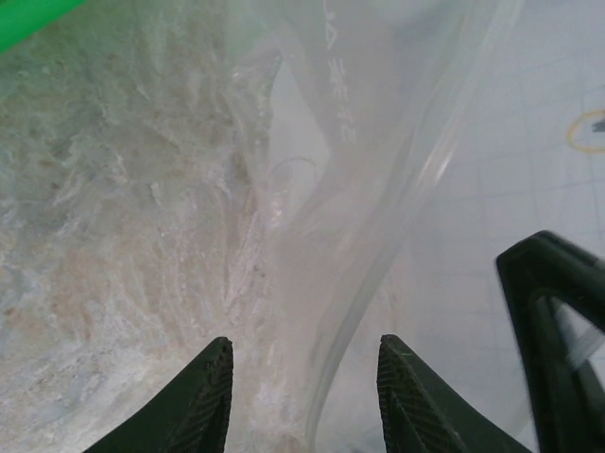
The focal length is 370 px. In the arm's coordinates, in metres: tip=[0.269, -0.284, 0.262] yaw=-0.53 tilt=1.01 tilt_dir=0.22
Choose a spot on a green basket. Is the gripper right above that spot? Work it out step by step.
Green basket: at (24, 18)
Going straight down, the gripper lands at: (35, 307)
Gap right in the picture ≈ -0.038 m
Gap up in the picture ≈ 0.153 m
Picture right, in the arm's axes = (cos(yaw), sin(yaw)) = (cos(-0.53), sin(-0.53)) = (0.863, -0.506)
Picture up, in the arm's axes = (-sin(yaw), cos(yaw)) = (0.506, 0.863)
Move = gap right · picture right + gap up · picture up = -0.038 · (0.863, -0.506) + 0.153 · (0.506, 0.863) = (0.045, 0.151) m
New position = tip + move = (0.269, -0.284) + (0.045, 0.151) = (0.314, -0.133) m
Distance to move = √(0.045² + 0.151²) = 0.158 m
Lined up (within 0.02 m)? 0.158 ≥ 0.02, so no
